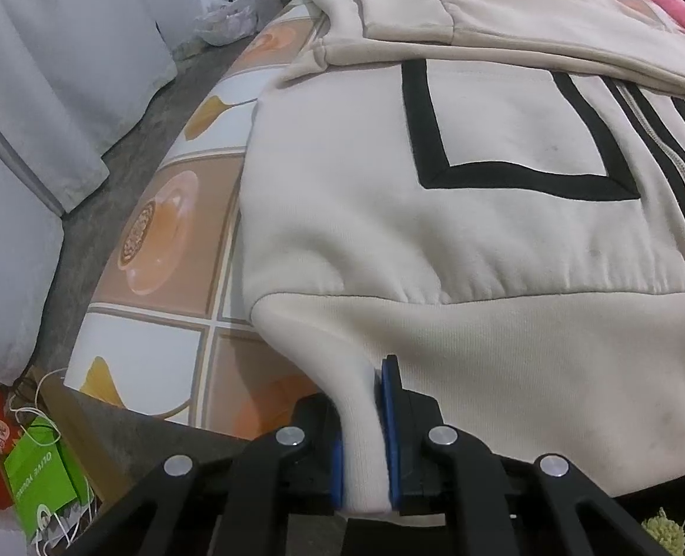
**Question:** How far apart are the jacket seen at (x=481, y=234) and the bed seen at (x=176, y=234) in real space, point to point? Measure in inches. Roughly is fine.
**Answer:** about 6 inches

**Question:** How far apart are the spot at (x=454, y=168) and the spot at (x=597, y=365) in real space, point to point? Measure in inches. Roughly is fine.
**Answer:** about 4 inches

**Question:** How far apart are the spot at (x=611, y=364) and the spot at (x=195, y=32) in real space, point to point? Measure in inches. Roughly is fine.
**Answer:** about 72 inches

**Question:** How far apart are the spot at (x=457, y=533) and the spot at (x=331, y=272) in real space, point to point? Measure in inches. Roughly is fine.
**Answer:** about 4 inches

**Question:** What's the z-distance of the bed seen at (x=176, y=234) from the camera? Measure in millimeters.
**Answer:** about 173 millimeters

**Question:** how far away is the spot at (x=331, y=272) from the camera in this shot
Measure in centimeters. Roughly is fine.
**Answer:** about 14 centimeters

